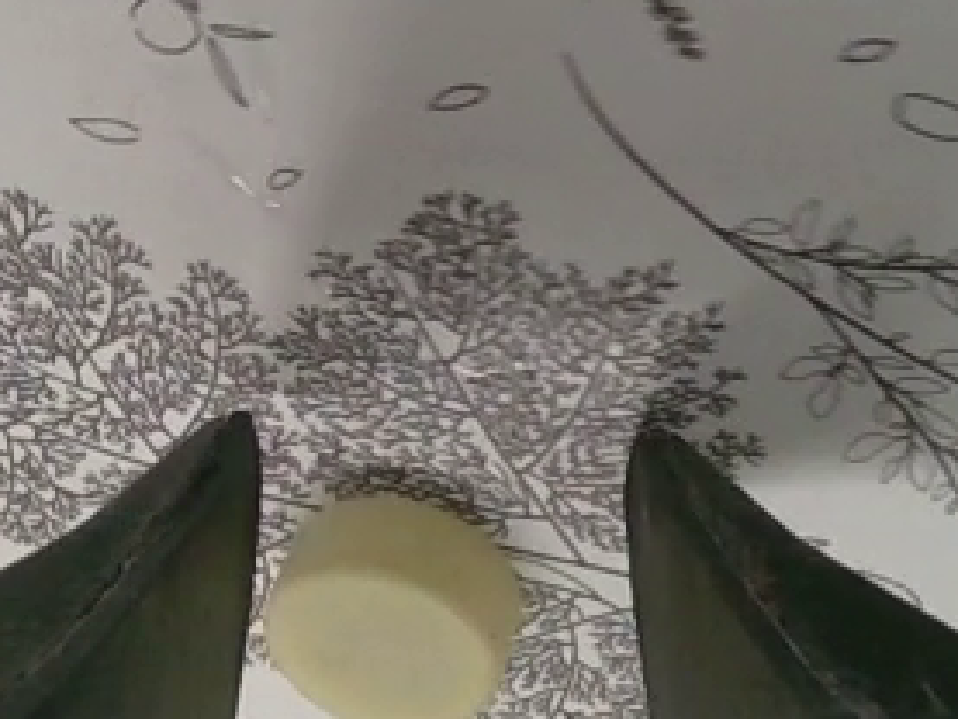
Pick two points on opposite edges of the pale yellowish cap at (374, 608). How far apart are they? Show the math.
Real span ≈ 2.8 cm
Endpoints: (280, 577), (509, 653)
Span in pixels = √((509 − 280)² + (653 − 577)²) = 241 px
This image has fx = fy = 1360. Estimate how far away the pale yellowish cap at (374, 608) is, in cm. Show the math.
Depth = focal length × real span ÷ span in pixels = 1360 × 2.8 ÷ 241 = 15.8 cm
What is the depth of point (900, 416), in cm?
13.9
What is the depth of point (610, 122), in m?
0.13
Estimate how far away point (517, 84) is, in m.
0.13
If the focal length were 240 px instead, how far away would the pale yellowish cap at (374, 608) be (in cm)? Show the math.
Depth = focal length × real span ÷ span in pixels = 240 × 2.8 ÷ 241 = 2.8 cm
